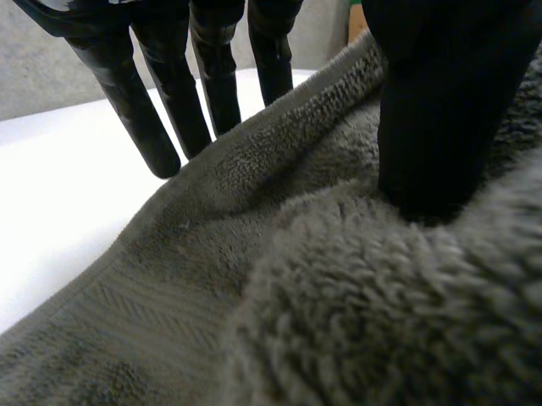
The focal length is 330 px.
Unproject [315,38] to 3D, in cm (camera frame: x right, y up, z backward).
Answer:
(14.8, 56.9, -112.1)

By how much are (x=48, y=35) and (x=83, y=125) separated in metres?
0.18

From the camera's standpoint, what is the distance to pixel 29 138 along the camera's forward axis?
433 mm

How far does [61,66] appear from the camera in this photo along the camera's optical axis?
1.781 ft

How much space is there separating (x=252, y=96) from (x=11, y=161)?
0.42 metres

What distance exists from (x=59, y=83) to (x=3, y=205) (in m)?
0.34

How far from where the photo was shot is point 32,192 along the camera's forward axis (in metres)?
0.32

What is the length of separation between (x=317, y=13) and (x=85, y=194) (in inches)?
41.39

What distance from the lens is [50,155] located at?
386mm

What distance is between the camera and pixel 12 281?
0.725ft

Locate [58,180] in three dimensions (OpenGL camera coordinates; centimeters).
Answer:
(-21.7, 2.6, -33.5)

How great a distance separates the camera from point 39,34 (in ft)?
1.67

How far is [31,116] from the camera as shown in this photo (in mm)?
518

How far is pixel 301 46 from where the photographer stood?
1072 mm

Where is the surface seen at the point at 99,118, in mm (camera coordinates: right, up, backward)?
(-263, 133, -505)

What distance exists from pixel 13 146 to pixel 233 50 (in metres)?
0.58

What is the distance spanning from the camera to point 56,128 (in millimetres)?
466
